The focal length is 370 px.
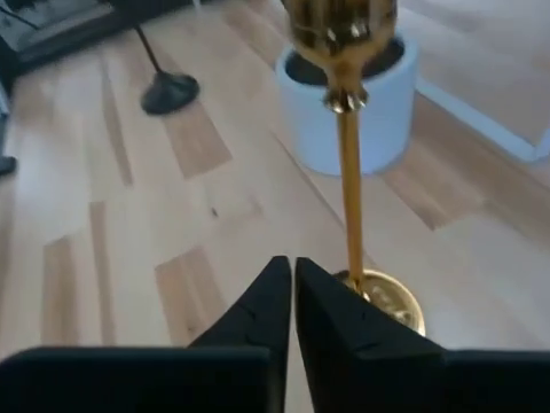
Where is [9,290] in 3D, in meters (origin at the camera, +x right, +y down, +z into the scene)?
(-0.214, 0.068, 0.289)

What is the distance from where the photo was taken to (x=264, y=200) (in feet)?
0.956

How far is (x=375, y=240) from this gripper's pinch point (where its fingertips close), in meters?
0.151

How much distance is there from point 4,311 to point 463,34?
476mm

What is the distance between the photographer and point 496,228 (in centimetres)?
23.5

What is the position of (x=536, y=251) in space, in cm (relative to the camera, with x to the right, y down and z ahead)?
(15.1, 2.6, 22.1)

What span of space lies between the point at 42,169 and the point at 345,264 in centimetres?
34.1

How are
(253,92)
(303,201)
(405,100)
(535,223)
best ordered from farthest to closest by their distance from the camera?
(253,92) > (303,201) > (405,100) > (535,223)

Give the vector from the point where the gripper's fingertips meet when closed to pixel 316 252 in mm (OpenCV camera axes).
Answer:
(22, 12, 142)

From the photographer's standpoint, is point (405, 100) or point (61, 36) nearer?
point (405, 100)

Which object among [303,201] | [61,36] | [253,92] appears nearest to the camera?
[303,201]

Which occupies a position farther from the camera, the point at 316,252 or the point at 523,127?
the point at 523,127

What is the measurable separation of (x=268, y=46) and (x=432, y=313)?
0.353 meters

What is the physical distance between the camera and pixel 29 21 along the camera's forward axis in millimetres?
678

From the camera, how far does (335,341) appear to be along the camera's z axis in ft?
0.219

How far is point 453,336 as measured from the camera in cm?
20.1

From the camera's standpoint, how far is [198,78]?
1.423 ft

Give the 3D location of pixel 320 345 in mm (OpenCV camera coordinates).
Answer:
(9, 28, 76)

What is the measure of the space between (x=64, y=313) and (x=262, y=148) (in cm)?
20.4

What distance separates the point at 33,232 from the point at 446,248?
33.8cm

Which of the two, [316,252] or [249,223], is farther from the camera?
[249,223]

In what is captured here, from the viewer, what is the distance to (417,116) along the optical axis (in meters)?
0.314

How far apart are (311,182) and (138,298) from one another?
15.3cm

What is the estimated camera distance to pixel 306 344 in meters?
0.089

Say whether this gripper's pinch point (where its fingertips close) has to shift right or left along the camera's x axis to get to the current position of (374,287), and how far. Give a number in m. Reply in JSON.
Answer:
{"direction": "right", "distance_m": 0.052}

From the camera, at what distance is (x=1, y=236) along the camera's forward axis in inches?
13.12

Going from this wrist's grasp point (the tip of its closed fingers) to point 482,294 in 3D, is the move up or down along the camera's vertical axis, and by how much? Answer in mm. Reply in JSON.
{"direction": "down", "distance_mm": 30}
